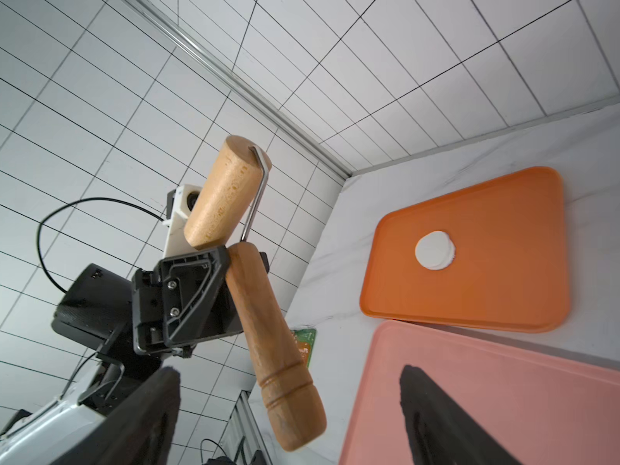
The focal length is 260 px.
Find which of pixel column 338, row 414 and pixel column 191, row 66 lies farther from the camera.

Pixel column 191, row 66

Not the pixel distance, the real one: how far is pixel column 477, row 254 from pixel column 191, row 66, in inches?

31.4 inches

Quick sanity check: pixel column 280, row 114 more than 80 inches out from the camera?

Nope

Looking at this photo, what's the depth of pixel column 150, row 107, in inches?

25.8 inches

Checking: how far is pixel column 477, row 254 from my camera right now, in inches?

16.6 inches

need distance pixel column 567, row 148 to pixel column 280, row 114
(Unit: inches)

25.8 inches

need distance pixel column 338, row 414 to pixel column 150, row 107
(Unit: inches)

31.4 inches

Guess how far pixel column 417, row 255 is from the lens. (Unit: inches)

19.6 inches

